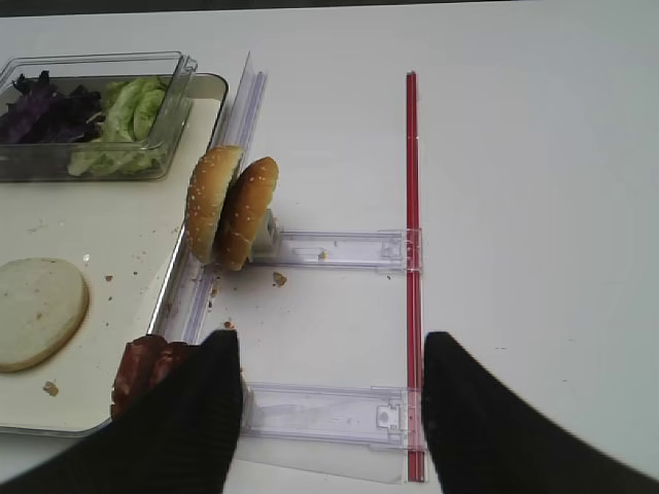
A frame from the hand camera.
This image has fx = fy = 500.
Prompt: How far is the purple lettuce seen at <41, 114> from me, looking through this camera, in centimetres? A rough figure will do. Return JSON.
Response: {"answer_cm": 49}

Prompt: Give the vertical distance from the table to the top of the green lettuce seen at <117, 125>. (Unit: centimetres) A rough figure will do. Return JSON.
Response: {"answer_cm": 4}

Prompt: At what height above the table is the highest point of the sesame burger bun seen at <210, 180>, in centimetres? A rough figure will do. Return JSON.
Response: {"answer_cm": 10}

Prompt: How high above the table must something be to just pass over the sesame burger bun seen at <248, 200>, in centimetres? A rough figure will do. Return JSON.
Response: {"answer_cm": 8}

